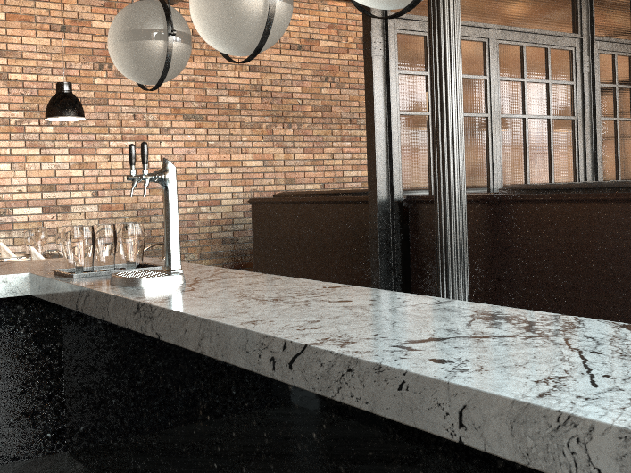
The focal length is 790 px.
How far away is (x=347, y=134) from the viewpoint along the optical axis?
32.1 ft

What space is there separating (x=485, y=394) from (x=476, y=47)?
5.37 metres

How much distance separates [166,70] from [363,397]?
186cm

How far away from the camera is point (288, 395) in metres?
2.17

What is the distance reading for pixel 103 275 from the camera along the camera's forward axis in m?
3.27

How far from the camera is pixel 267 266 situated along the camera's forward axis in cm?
735

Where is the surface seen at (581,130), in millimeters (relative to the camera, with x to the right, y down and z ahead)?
(2315, -928, 7040)

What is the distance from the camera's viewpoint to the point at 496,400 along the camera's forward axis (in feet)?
4.27

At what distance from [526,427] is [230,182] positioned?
7.73 metres

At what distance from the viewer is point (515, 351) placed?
1.62 meters

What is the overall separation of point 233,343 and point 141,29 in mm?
1506

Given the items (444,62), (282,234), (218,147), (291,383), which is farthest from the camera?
(218,147)

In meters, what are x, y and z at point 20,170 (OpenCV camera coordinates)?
(-2.85, -0.63, 7.47)

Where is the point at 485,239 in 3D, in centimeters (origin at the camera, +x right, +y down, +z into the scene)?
(109, 2, 516)

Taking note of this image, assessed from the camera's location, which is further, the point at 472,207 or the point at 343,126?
the point at 343,126

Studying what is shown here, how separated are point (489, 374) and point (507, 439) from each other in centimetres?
16

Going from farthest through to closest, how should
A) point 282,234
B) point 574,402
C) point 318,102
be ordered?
1. point 318,102
2. point 282,234
3. point 574,402

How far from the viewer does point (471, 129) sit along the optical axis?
248 inches

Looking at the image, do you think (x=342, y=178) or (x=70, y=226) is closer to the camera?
(x=70, y=226)

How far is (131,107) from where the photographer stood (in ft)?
26.6

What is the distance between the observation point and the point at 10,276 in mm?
3435

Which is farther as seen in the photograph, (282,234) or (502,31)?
(282,234)

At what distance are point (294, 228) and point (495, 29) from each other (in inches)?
92.3
